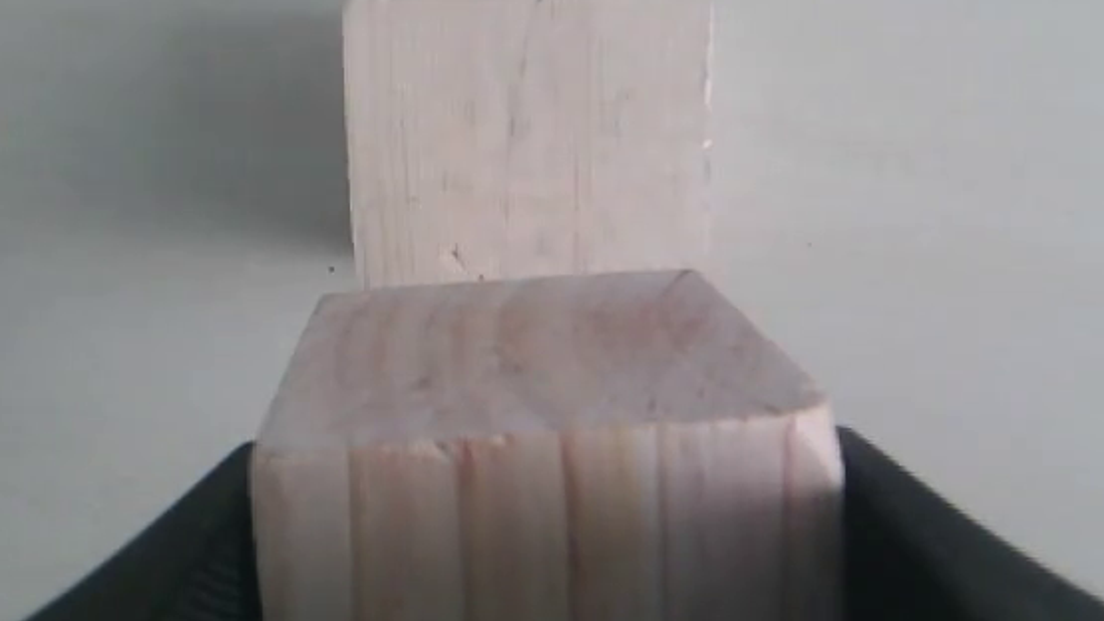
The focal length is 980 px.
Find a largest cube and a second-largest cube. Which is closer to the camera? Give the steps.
Largest cube: at (530, 132), depth ≈ 21.1 cm
Second-largest cube: at (550, 534), depth ≈ 9.5 cm
Comparison: 9.5 < 21.1
Closer to the camera: second-largest cube
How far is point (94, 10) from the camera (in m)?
0.30
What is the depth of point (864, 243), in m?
0.29
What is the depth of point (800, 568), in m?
0.10
